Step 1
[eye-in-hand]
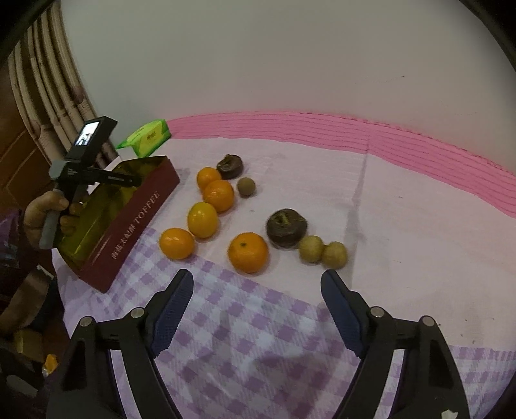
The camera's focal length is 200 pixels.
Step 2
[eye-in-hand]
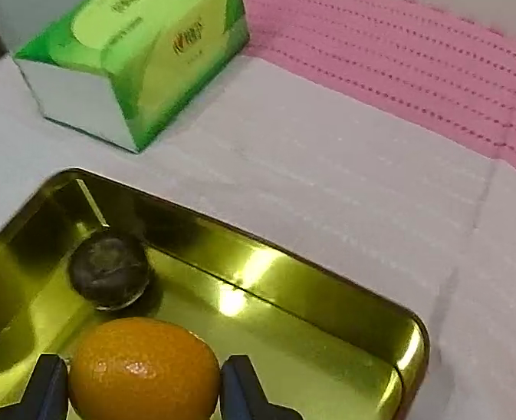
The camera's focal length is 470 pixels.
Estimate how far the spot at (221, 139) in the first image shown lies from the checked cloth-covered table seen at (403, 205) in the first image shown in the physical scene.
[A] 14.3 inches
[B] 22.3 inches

[A] 14.3 inches

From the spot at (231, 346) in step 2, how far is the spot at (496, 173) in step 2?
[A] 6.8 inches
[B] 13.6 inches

[A] 6.8 inches

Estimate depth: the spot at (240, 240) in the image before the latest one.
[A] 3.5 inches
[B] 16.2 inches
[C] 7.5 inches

[C] 7.5 inches

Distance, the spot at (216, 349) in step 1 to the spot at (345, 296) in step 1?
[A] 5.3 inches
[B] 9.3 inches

[A] 5.3 inches

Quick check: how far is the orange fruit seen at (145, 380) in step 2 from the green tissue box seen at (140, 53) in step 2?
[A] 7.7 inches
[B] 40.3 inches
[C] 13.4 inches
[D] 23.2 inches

[A] 7.7 inches

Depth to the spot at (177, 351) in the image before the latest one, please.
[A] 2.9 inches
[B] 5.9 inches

[B] 5.9 inches

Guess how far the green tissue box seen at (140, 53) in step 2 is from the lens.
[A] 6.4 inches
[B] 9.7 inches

[B] 9.7 inches

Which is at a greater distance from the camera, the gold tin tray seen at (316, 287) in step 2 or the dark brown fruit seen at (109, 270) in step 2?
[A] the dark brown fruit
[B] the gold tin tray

[A] the dark brown fruit

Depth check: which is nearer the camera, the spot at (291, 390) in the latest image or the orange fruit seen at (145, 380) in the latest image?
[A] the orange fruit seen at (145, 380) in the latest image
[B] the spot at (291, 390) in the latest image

[A] the orange fruit seen at (145, 380) in the latest image

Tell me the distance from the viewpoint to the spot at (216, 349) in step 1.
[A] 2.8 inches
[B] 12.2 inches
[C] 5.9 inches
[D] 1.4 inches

[C] 5.9 inches

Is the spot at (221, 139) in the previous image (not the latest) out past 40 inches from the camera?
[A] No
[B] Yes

[A] No

